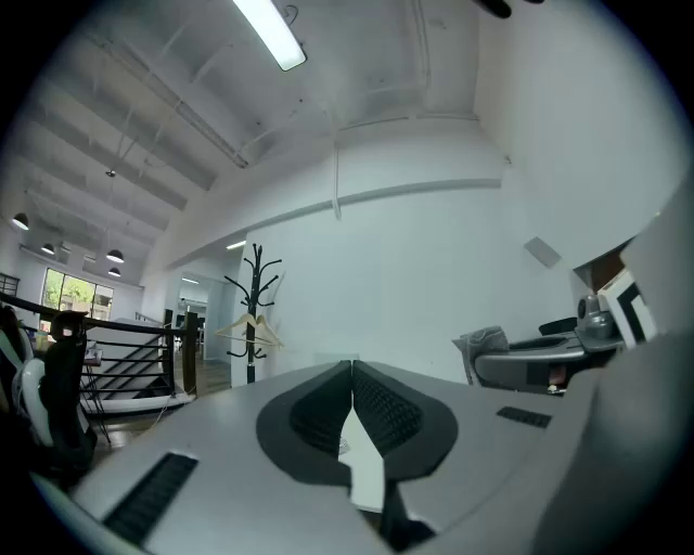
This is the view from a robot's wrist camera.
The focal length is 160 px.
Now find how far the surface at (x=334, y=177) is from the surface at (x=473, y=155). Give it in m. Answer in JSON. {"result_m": 1.16}
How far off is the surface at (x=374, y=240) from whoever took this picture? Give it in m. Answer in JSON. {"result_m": 1.07}
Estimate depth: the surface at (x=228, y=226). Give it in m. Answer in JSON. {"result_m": 1.68}
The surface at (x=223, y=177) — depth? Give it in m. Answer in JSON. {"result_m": 2.26}
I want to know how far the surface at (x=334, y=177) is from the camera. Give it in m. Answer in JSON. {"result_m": 1.26}
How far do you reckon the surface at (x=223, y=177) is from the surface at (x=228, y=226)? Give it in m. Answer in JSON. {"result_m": 1.55}
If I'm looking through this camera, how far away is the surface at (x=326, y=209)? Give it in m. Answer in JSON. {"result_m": 1.27}
